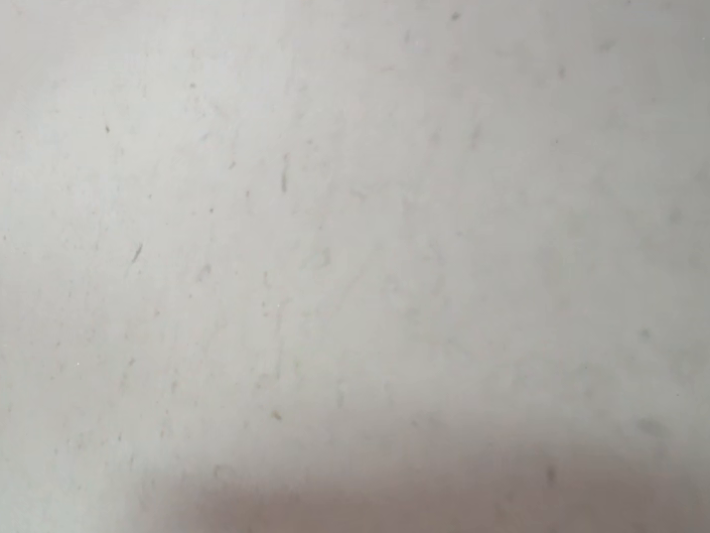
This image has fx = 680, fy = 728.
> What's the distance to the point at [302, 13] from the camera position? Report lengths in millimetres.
136 millimetres
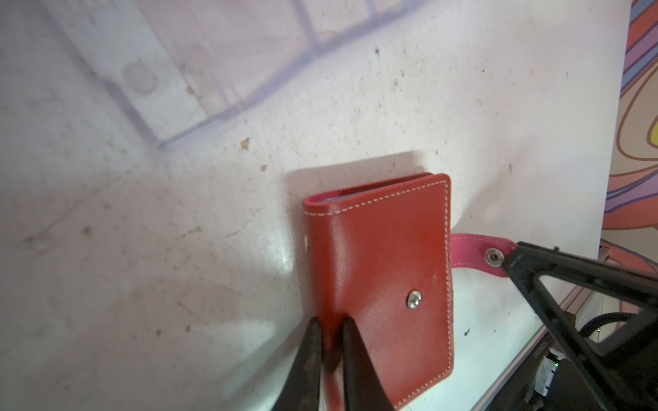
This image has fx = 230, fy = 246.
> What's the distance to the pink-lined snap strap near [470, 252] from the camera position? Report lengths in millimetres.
133 millimetres
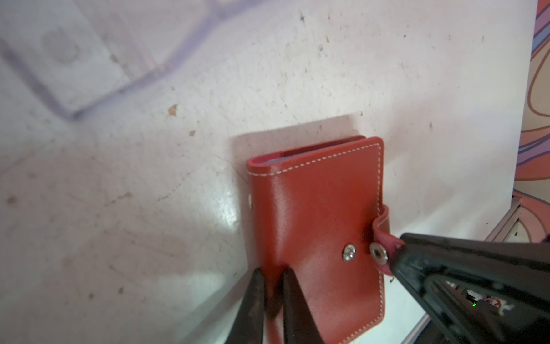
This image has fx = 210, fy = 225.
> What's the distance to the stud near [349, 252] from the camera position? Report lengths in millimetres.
108 millimetres
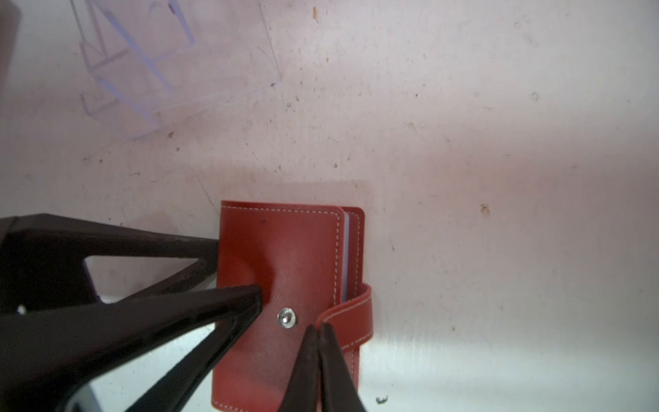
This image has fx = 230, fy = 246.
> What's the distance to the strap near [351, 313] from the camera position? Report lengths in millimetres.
106 millimetres
